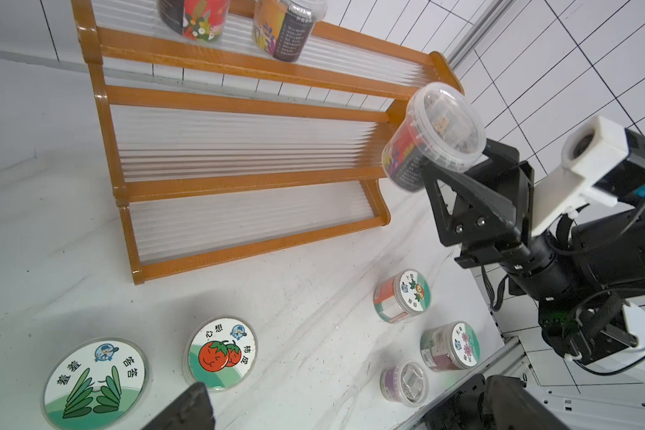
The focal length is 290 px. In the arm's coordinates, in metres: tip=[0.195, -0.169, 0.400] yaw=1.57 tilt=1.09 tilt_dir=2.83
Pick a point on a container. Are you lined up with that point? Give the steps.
Container: pixel (440, 134)
Spot straight below the gripper: (198, 406)
Error right in the picture ≈ 0.099 m
Error up in the picture ≈ 0.182 m
Picture right, in the arm's axes = (cos(yaw), sin(yaw)) = (cos(1.57), sin(1.57)) = (0.001, 1.000)
Picture up, in the arm's axes = (-sin(yaw), cos(yaw)) = (-1.000, 0.001)
Move = error right · picture right + error up · picture up = 0.099 · (0.001, 1.000) + 0.182 · (-1.000, 0.001) = (-0.182, 0.099) m
New position = tip + move = (0.195, -0.169) + (-0.182, 0.099) = (0.013, -0.070) m
Length of the move = √((-0.182)² + 0.099²) = 0.207 m
Lined up (within 0.02 m)? 0.207 ≥ 0.02, so no
